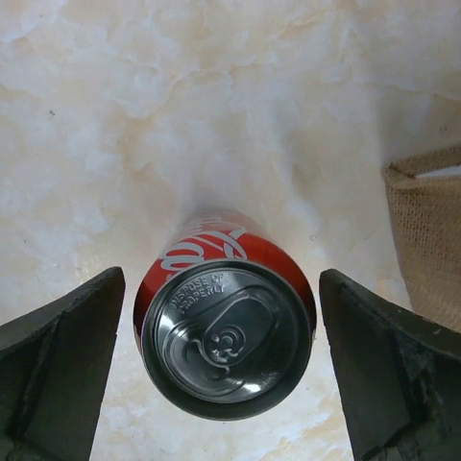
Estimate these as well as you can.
**Of the bag at [457, 218] and the red cola can at [225, 307], which do my fingertips lie closer to?
(1) the red cola can
(2) the bag**
1

